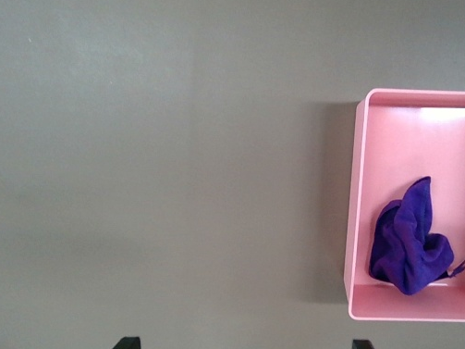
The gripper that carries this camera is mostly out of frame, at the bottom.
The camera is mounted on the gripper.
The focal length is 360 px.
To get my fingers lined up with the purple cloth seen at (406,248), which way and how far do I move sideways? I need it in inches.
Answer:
8.3 in to the right
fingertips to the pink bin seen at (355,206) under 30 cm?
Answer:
Nope
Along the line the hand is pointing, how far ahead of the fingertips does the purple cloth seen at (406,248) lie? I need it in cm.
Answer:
36.3 cm
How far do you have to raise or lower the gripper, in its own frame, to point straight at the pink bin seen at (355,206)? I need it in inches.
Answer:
1.4 in up
